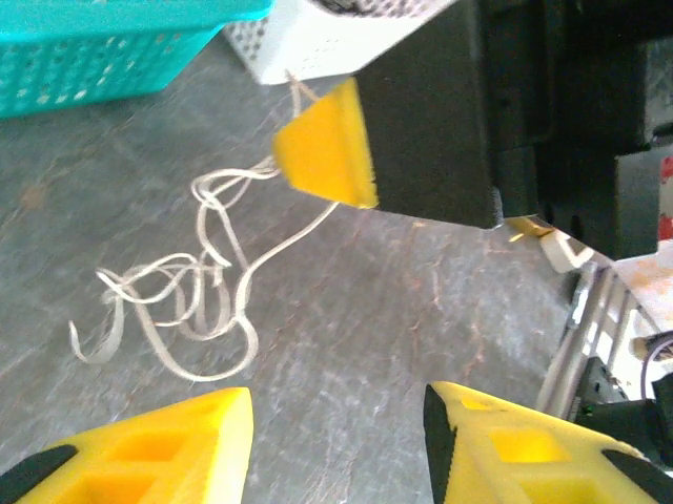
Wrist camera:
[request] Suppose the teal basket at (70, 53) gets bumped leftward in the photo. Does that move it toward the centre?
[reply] no
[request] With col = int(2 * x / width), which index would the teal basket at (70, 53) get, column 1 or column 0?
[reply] column 0
